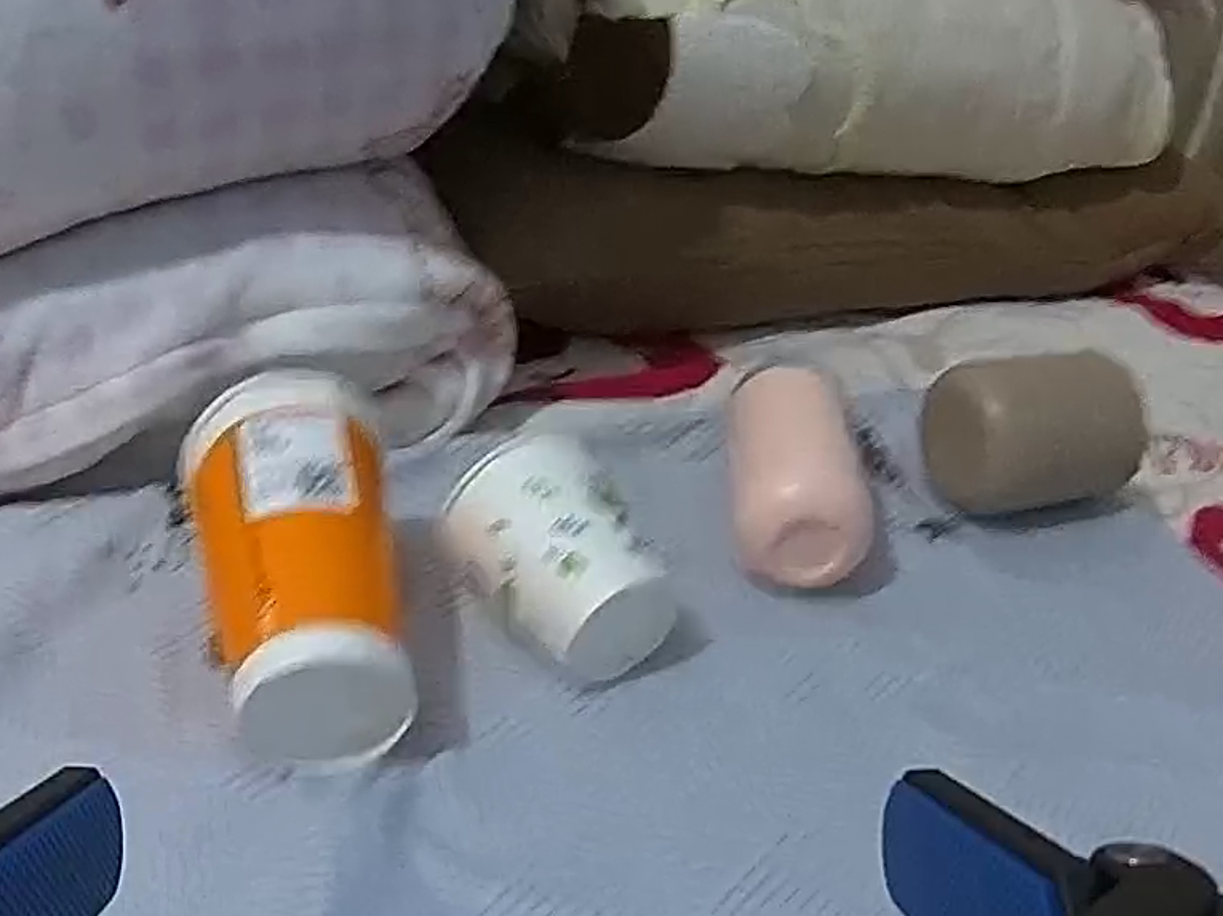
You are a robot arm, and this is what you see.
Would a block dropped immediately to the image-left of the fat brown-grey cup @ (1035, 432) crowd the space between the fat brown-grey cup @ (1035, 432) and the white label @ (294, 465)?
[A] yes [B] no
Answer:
A
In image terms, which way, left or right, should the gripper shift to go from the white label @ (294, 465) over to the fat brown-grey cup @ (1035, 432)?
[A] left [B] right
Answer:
B
